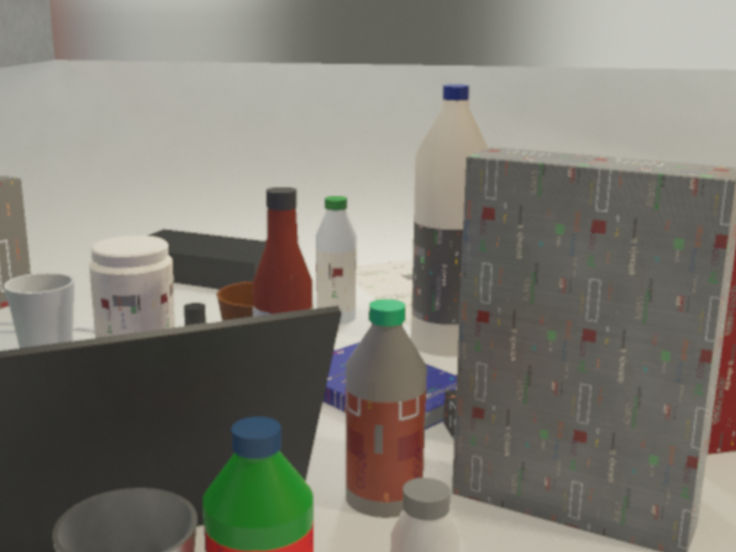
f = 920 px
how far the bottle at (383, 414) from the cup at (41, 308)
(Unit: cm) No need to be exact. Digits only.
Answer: 46
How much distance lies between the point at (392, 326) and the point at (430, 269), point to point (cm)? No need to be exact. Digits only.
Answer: 35
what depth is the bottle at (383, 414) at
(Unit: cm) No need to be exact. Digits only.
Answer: 73
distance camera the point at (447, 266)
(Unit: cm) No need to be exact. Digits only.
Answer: 106
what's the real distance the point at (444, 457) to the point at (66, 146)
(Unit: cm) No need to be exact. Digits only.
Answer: 197
